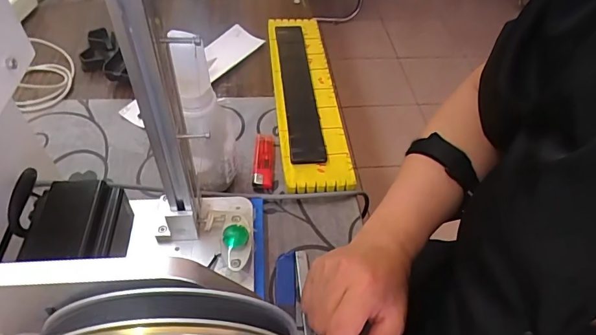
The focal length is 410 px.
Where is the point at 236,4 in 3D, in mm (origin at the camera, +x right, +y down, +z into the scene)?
(-109, -291, 741)

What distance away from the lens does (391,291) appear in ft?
1.077

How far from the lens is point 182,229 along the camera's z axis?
0.383m

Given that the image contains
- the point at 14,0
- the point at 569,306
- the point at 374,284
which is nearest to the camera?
the point at 569,306

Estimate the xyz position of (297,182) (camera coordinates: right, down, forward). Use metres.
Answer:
(-0.001, 0.016, 0.461)

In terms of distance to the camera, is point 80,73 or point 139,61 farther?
point 80,73

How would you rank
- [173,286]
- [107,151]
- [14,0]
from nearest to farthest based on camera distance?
[173,286], [107,151], [14,0]

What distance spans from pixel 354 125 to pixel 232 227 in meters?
1.144

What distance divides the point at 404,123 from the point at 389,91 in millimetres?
138

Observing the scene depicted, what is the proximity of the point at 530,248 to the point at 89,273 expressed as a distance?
0.235m

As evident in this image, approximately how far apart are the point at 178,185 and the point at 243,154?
0.514 feet

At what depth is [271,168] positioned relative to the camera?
0.473 m

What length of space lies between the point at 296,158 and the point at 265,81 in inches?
6.23

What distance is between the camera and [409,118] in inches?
61.21

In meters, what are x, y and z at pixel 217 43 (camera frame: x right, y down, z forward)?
(-0.116, -0.178, 0.595)

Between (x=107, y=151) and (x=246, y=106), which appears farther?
(x=246, y=106)

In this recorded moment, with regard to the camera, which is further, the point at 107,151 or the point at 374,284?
the point at 107,151

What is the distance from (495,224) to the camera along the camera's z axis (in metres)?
0.270

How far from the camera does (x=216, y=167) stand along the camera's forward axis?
413 mm

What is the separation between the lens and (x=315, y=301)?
1.105 feet

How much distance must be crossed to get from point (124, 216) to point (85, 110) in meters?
0.228

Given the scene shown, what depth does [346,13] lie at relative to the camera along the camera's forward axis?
5.630 ft

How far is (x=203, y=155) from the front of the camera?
394 millimetres
